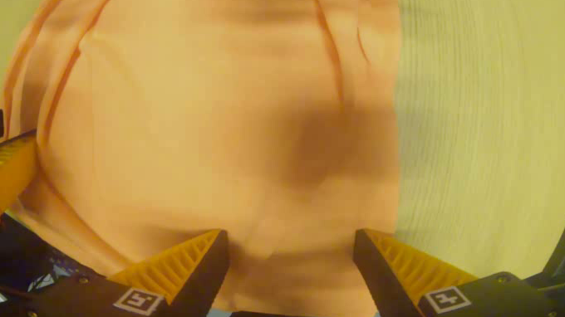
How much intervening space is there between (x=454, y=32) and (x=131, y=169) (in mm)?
222

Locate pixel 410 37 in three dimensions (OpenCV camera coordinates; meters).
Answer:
(0.075, -0.079, 0.133)

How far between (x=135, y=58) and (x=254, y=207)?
0.396 feet

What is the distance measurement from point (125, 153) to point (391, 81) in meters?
0.16

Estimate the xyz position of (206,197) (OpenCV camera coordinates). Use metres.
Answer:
(-0.042, 0.024, 0.147)

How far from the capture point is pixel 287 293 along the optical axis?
158 millimetres

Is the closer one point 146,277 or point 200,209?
point 146,277

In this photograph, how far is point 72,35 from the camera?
0.13m

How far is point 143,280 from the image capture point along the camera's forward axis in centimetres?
9.2

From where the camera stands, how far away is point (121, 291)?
0.07m

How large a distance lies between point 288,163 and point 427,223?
9.6 cm

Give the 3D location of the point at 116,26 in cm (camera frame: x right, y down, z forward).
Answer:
(-10.5, -9.3, 13.1)

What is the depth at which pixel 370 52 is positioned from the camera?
0.431 feet

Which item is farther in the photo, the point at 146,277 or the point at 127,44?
the point at 127,44

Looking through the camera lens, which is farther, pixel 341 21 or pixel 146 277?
pixel 341 21

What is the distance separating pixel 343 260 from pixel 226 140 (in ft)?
0.34

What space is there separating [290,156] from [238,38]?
77 mm

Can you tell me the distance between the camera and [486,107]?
137 mm

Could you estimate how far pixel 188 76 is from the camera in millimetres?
137

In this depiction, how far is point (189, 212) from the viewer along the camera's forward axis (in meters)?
0.15

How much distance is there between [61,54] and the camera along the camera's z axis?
127 millimetres
